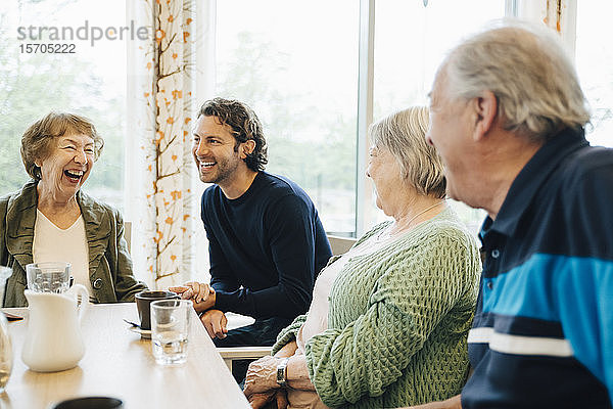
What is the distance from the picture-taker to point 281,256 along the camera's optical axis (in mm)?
2215

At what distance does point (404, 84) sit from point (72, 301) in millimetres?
2701

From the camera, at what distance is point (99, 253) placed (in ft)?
7.18

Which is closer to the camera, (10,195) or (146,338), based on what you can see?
(146,338)

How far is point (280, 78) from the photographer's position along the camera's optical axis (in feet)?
11.2

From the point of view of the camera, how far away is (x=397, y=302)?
138 centimetres

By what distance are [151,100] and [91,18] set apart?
50cm

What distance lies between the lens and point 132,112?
3.14 m

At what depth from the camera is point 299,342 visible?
180 centimetres

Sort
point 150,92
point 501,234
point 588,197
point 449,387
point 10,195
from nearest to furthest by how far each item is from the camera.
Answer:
1. point 588,197
2. point 501,234
3. point 449,387
4. point 10,195
5. point 150,92

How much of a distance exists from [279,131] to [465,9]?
4.29 feet

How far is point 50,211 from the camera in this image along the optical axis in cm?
221

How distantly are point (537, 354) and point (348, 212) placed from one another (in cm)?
270

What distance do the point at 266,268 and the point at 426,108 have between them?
0.99 metres

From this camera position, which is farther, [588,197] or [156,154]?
[156,154]

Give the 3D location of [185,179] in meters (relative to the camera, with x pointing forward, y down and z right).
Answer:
(3.17, -0.12, -0.59)

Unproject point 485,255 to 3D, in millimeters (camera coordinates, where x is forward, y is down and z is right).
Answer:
(1090, 85, 300)

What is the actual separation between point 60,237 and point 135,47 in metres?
1.29

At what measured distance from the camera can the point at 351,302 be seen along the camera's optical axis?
1522 mm

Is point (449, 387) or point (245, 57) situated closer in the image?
point (449, 387)

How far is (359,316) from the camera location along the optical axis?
4.99 ft

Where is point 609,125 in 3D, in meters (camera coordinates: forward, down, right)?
(3.95, -0.48, 1.84)

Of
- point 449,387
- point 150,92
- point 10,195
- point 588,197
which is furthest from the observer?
point 150,92
